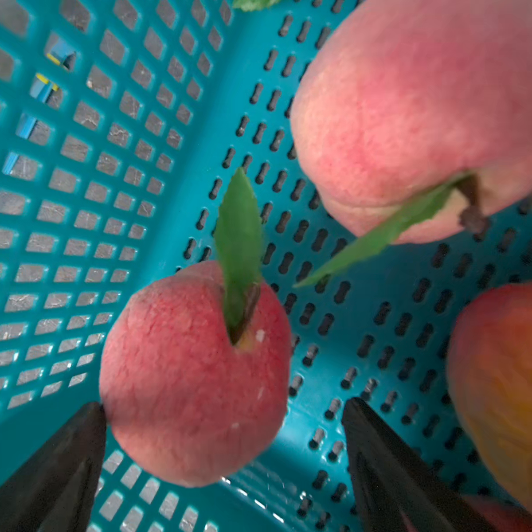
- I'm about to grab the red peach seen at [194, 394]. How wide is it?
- about 2.4 inches
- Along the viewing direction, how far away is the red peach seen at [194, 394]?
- about 3.3 inches
